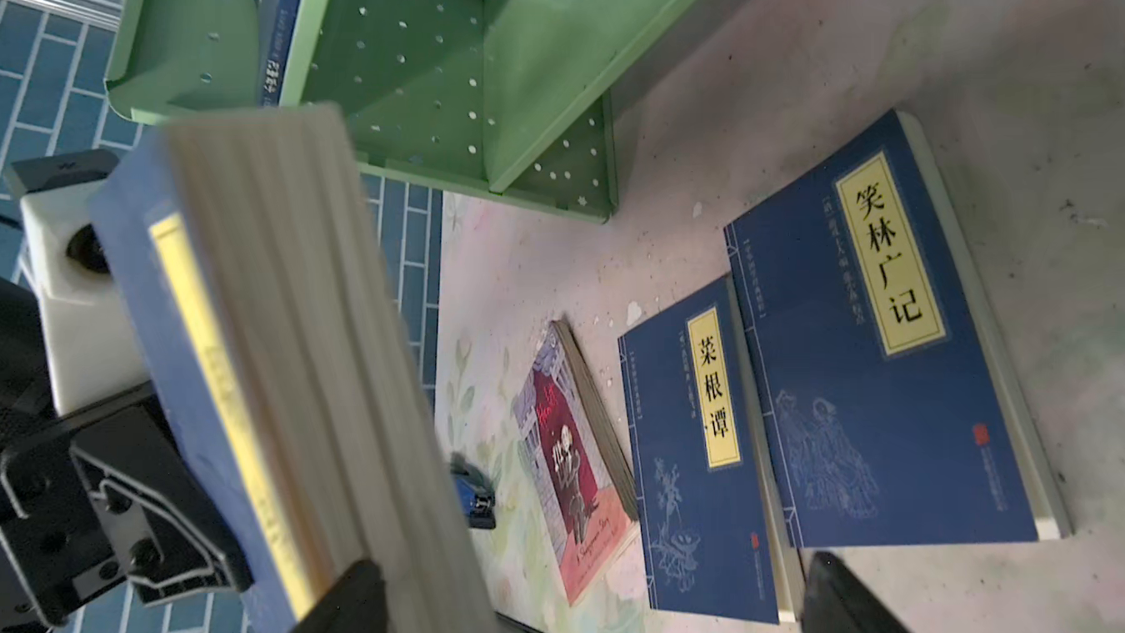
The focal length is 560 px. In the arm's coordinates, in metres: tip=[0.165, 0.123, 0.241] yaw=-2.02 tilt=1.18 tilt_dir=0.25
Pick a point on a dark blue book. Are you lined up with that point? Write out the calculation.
Dark blue book: at (906, 449)
Going straight down, the gripper lands at: (1093, 513)
Error right in the image ≈ -0.061 m
Error up in the image ≈ 0.023 m
Image right, in the arm's axes = (cos(yaw), sin(yaw)) = (cos(-2.02), sin(-2.02)) = (-0.434, -0.901)
Image up, in the arm's axes = (-sin(yaw), cos(yaw)) = (0.901, -0.434)
Move = error right * image right + error up * image up = -0.061 * (-0.434, -0.901) + 0.023 * (0.901, -0.434) = (0.047, 0.045) m
Target = tip + move = (0.165, 0.123) + (0.047, 0.045) = (0.212, 0.168) m
Length of the move = sqrt(0.047^2 + 0.045^2) = 0.065 m
Lined up (within 0.02 m)? 0.065 >= 0.02, so no
